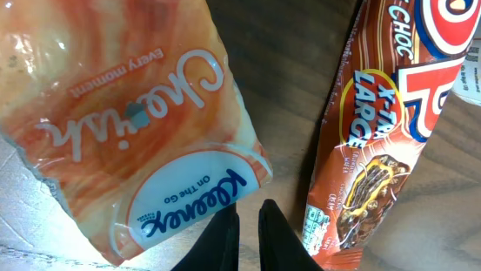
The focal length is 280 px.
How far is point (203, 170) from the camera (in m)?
0.076
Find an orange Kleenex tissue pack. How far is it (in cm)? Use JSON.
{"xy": [101, 84], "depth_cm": 6.7}
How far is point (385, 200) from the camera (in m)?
0.121
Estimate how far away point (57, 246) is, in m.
0.101
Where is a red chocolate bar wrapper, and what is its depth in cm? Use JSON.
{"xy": [408, 44], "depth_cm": 9.3}
